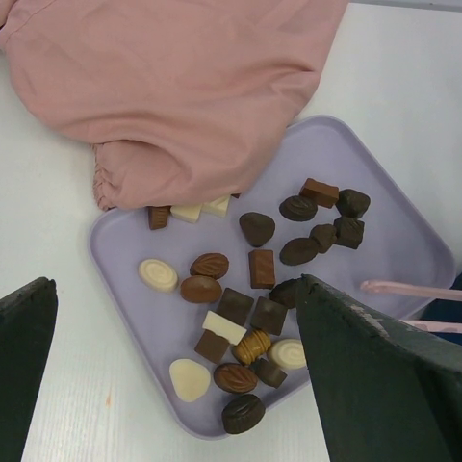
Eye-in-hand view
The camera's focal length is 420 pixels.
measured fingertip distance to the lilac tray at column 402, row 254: 13.4 inches
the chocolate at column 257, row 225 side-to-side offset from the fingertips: 2.9 inches right
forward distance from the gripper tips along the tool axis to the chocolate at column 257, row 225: 6.6 inches
